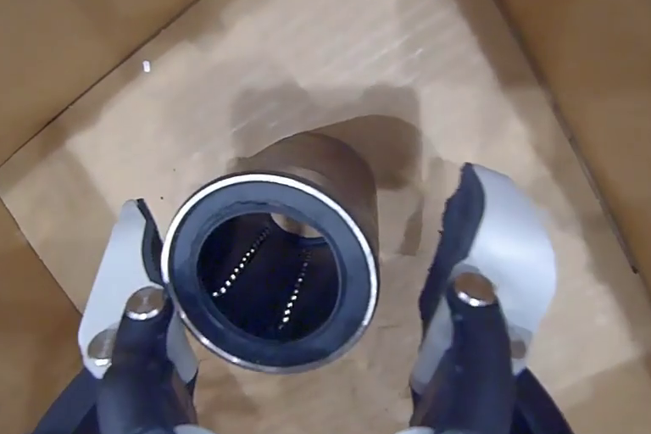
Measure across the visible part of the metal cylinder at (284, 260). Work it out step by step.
Real size ≈ 4.9 cm
Opposite edges: (236, 167), (335, 358)
Apparent size = √((335 - 236)² + (358 - 167)²) = 215 px
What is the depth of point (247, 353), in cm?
9.7
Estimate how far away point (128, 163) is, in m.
0.164
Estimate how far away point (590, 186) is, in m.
0.139
